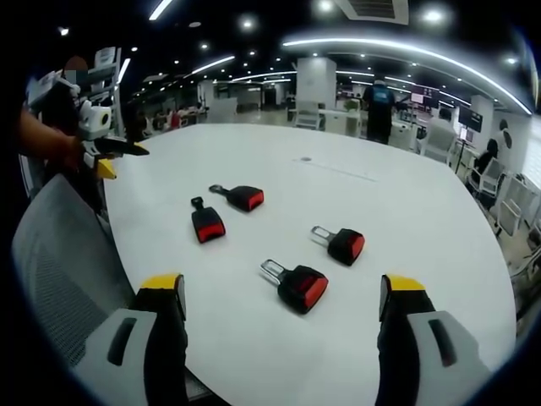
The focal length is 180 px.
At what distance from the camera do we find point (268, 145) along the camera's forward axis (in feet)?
2.611

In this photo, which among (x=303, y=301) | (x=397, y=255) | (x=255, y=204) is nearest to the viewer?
(x=303, y=301)

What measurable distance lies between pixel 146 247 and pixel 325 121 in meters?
2.744

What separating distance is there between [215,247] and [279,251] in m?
0.103

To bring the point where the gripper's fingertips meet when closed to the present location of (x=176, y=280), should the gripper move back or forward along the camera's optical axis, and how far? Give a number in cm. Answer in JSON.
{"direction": "back", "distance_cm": 3.3}

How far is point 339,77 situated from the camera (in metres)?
3.926

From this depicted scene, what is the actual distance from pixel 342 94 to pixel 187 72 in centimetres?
455.5

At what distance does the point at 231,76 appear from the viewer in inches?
185.37

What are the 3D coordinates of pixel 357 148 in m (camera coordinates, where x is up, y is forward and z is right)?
(0.262, 0.813, 0.417)

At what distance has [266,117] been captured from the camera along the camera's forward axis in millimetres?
4479

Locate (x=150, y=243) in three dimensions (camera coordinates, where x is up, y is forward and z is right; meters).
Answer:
(-0.081, 0.269, -0.236)

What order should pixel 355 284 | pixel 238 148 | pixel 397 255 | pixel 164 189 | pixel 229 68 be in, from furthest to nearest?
pixel 229 68 > pixel 238 148 > pixel 164 189 > pixel 397 255 > pixel 355 284

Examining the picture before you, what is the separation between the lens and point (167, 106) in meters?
4.276

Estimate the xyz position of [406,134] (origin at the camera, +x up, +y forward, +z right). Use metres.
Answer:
(0.998, 2.036, 1.972)

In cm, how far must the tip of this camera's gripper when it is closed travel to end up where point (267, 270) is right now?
11.7

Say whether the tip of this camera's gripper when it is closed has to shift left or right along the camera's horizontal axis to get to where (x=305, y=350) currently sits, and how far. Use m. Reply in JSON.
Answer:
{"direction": "right", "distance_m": 0.028}

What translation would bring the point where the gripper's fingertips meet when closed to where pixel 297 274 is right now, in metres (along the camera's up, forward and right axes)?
(-0.026, 0.072, 0.022)

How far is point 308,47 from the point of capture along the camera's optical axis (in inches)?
115.88

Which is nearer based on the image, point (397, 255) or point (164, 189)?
point (397, 255)

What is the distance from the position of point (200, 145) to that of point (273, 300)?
875mm

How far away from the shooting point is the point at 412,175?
57.0 centimetres

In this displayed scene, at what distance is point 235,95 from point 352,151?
18.490ft

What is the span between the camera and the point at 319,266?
243 millimetres

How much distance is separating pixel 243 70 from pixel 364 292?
19.180 feet

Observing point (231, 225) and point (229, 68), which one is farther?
point (229, 68)

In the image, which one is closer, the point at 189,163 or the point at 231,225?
the point at 231,225

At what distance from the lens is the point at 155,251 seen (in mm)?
253
